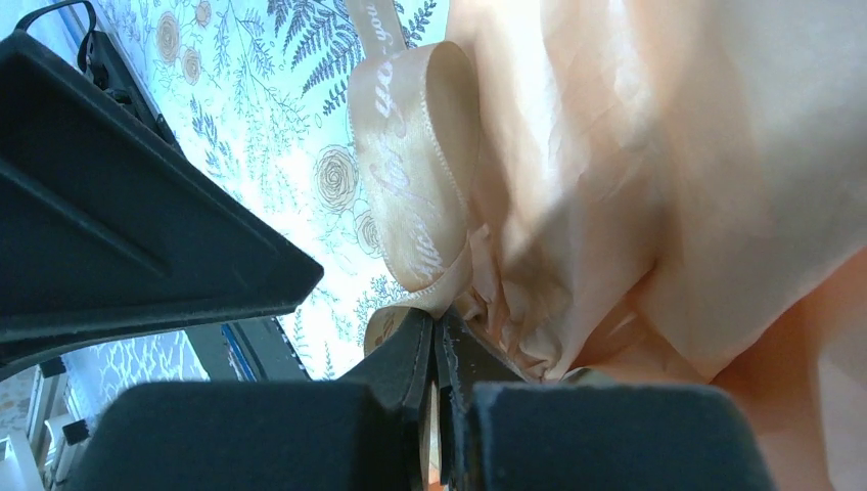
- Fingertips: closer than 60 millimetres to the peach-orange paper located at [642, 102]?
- No.
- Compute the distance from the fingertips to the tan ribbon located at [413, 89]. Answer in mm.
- 74 millimetres.
